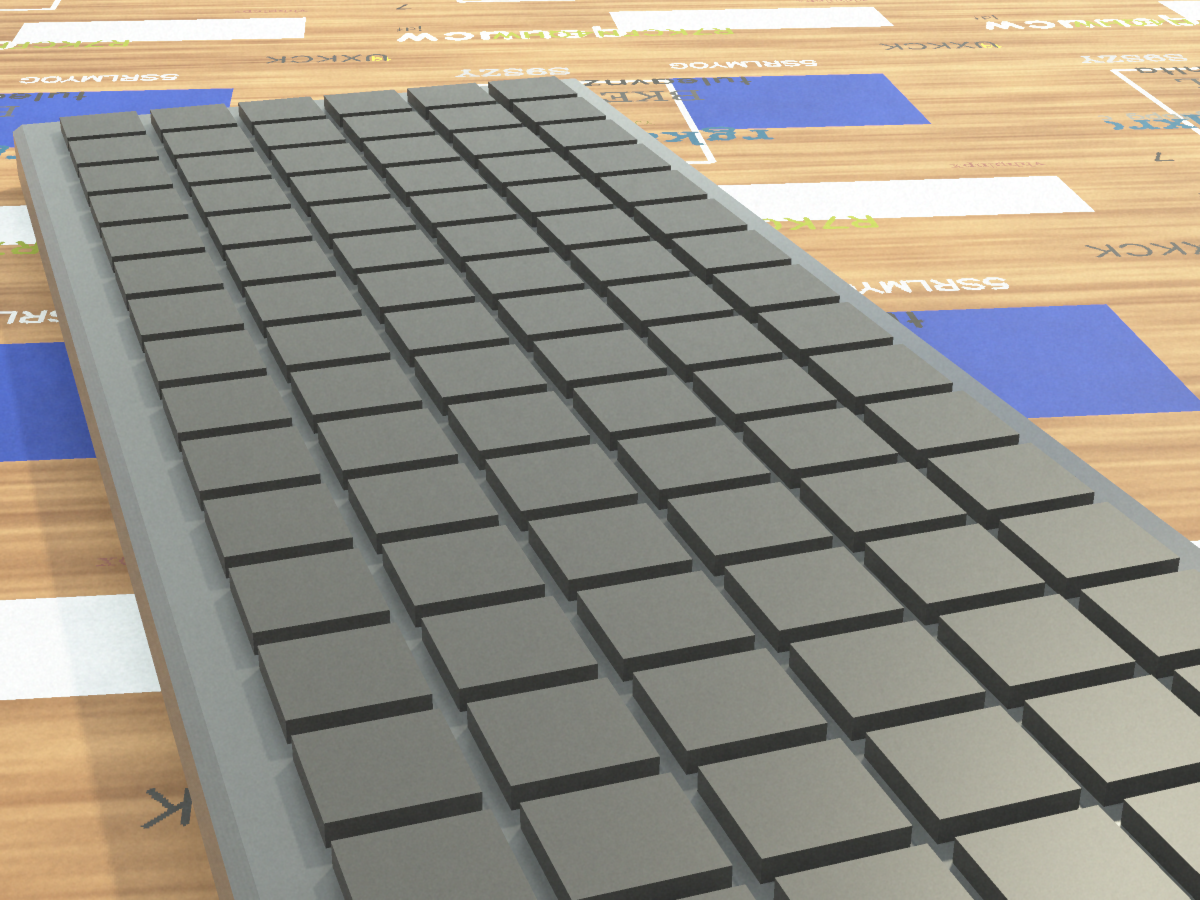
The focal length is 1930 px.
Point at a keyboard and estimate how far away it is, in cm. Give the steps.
Pixel: (590, 528)
Edge pixels: (105, 487), (1118, 487)
Span in pixels = 1118 - 105 = 1013 px
Actual span ~ 14.0 cm
Depth = focal length * actual span / span in pixels = 1930 * 14.0 / 1013 = 26.7 cm
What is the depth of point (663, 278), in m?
0.33
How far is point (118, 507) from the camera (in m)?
0.26
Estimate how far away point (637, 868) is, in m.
0.18
